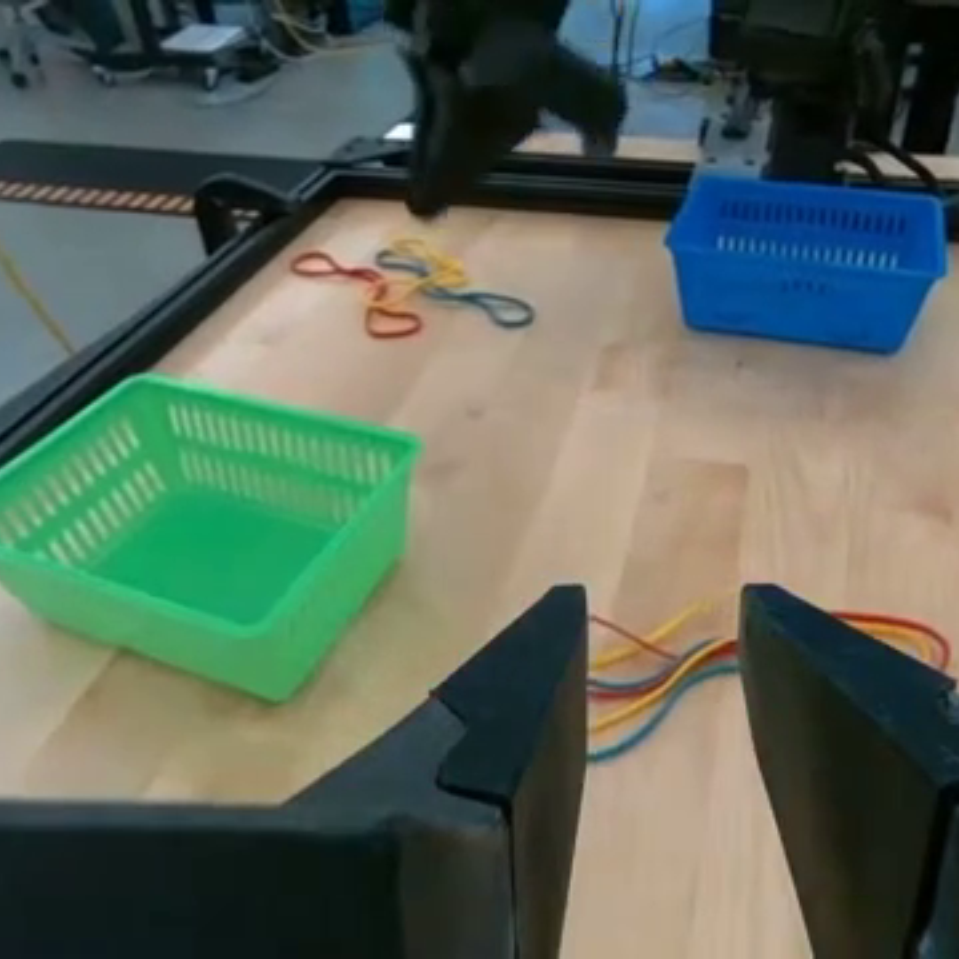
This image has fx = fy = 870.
Q1. Judging by the photo, are the gripper fingertips left of the blue basket at x=803, y=281 or right of it?
(A) right
(B) left
A1. (B)

Q2. If the blue basket at x=803, y=281 stays put, which way does the green basket at x=187, y=528 go to reach it, right or left?
(A) left
(B) right
A2. (B)

Q3. To reach the green basket at x=187, y=528 in this image, which way should the blue basket at x=803, y=281 go vertically?
(A) down
(B) up
A3. (A)

